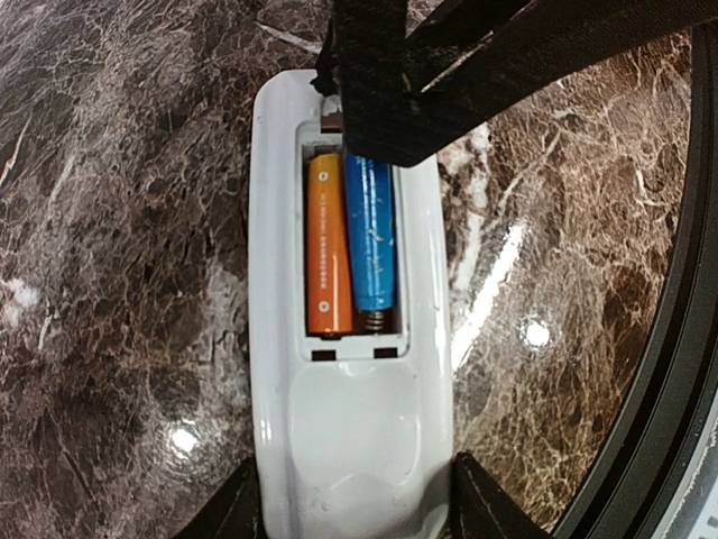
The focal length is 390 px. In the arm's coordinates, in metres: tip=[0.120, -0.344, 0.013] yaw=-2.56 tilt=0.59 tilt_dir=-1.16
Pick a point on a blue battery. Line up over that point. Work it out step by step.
Blue battery: pixel (367, 179)
Where the gripper would land: (358, 475)
Error right in the picture: about 0.001 m
Error up in the picture: about 0.072 m
Picture right, in the arm's axes = (cos(yaw), sin(yaw)) = (cos(-2.56), sin(-2.56)) = (-0.836, -0.549)
Picture up, in the arm's axes = (-sin(yaw), cos(yaw)) = (0.549, -0.836)
Move = error right * picture right + error up * picture up = 0.001 * (-0.836, -0.549) + 0.072 * (0.549, -0.836) = (0.039, -0.061) m
Goal = tip + move = (0.120, -0.344) + (0.039, -0.061) = (0.159, -0.405) m
Distance to move = sqrt(0.039^2 + (-0.061)^2) = 0.072 m
Already lined up (within 0.02 m)? 0.072 >= 0.02, so no
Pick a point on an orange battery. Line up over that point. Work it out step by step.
Orange battery: pixel (330, 311)
Where the gripper would land: (358, 475)
Error right in the picture: about -0.007 m
Error up in the picture: about 0.043 m
Picture right, in the arm's axes = (cos(yaw), sin(yaw)) = (cos(-2.56), sin(-2.56)) = (-0.836, -0.549)
Picture up, in the arm's axes = (-sin(yaw), cos(yaw)) = (0.549, -0.836)
Move = error right * picture right + error up * picture up = -0.007 * (-0.836, -0.549) + 0.043 * (0.549, -0.836) = (0.029, -0.032) m
Goal = tip + move = (0.120, -0.344) + (0.029, -0.032) = (0.149, -0.376) m
Distance to move = sqrt(0.029^2 + (-0.032)^2) = 0.043 m
Already lined up (within 0.02 m)? 0.043 >= 0.02, so no
